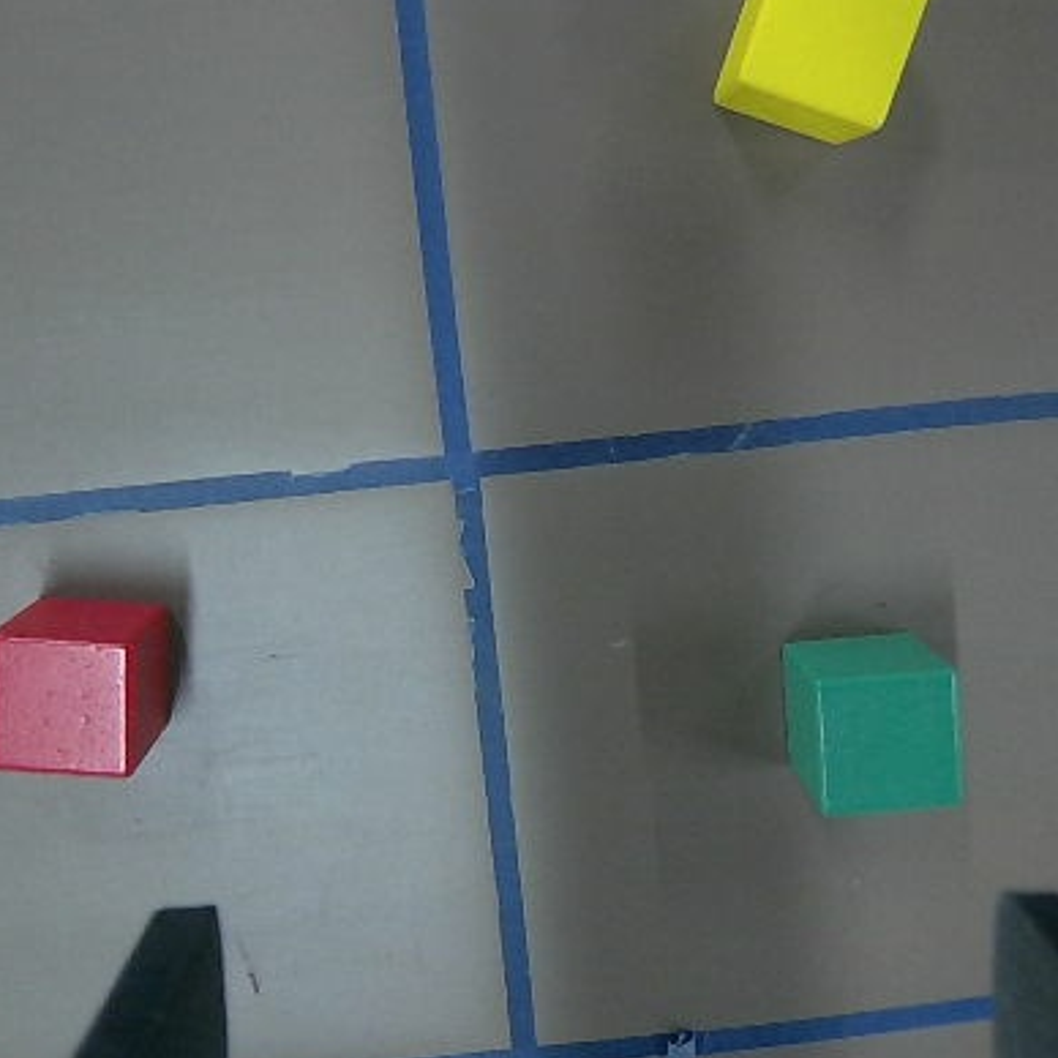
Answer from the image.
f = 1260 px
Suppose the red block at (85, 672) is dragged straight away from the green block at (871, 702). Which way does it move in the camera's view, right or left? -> Left
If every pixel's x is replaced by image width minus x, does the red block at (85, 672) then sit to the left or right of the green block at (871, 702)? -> Right
